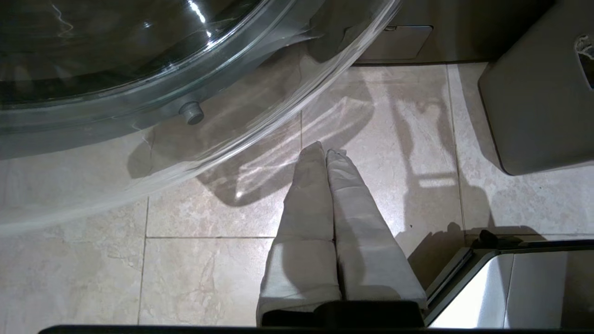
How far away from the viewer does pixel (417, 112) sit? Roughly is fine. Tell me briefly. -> About 667 millimeters from the camera.
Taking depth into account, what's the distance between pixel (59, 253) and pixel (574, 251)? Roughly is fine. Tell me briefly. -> roughly 881 millimeters
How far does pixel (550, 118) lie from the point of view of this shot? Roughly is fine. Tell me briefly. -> Around 480 millimeters.
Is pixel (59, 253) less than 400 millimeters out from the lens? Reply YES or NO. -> NO
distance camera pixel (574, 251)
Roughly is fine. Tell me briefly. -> It's roughly 363 millimeters from the lens.
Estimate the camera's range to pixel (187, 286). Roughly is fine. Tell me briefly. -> Roughly 611 millimeters from the viewpoint.
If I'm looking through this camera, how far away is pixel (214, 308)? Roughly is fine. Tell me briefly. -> Maybe 601 millimeters.
